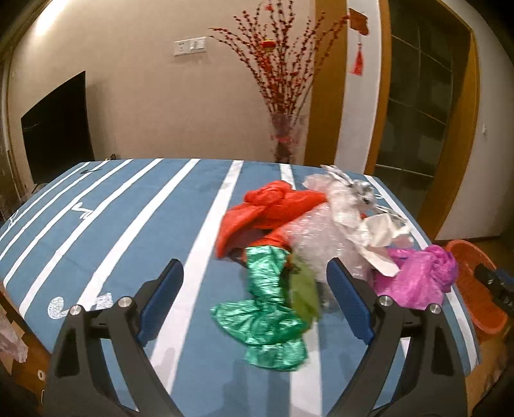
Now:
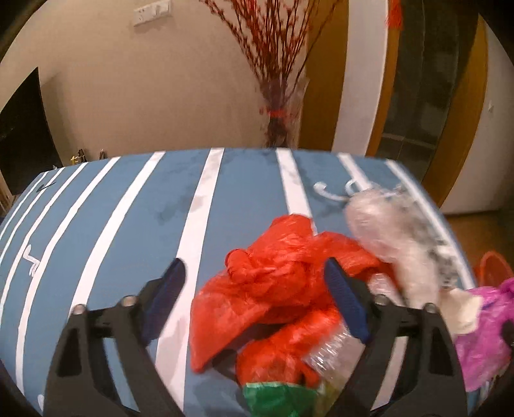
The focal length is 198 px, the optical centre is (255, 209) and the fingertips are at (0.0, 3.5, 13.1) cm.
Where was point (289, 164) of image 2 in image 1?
[287, 171]
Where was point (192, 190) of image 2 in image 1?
[221, 180]
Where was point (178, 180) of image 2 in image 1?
[210, 175]
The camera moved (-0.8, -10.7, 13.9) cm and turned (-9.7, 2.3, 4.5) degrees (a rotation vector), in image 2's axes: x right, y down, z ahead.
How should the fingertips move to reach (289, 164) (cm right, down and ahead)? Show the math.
In image 1: (287, 171)
Lens distortion: small
Without the rotation = (287, 171) rotated by (9.7, -2.3, -4.5) degrees = (276, 133)
Parallax in y = 133 - 164 = -31 px
Pixels from centre = 133 - 209 = -76 px
Depth = (focal length * move down - pixels from centre * move ahead) / parallax = (198 * (-10.7) - (-76) * 13.9) / (-31) = (-2118.6 - (-1056.4)) / (-31) = -1062.2 / (-31) = 34.3 cm
Right of the camera ~ 6.1 cm
Down from the camera ~ -8.1 cm
Offset = (right, down, depth) - fingertips = (6.1, -8.1, 34.3) - (0.0, 3.5, 13.1) = (6.1, -11.6, 21.2) cm
Between the fingers? no
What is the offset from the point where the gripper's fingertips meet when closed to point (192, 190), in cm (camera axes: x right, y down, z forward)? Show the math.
In image 1: (221, 180)
Lens distortion: small
Without the rotation = (221, 180) rotated by (9.7, -2.3, -4.5) degrees = (208, 147)
Parallax in y = 147 - 190 = -43 px
Pixels from centre = 147 - 209 = -62 px
Depth = (focal length * move down - pixels from centre * move ahead) / parallax = (198 * (-10.7) - (-62) * 13.9) / (-43) = (-2118.6 - (-861.8)) / (-43) = -1256.8 / (-43) = 29.2 cm
Right of the camera ~ -9.8 cm
Down from the camera ~ -3.1 cm
Offset = (right, down, depth) - fingertips = (-9.8, -3.1, 29.2) - (0.0, 3.5, 13.1) = (-9.8, -6.6, 16.1) cm
Between the fingers? no
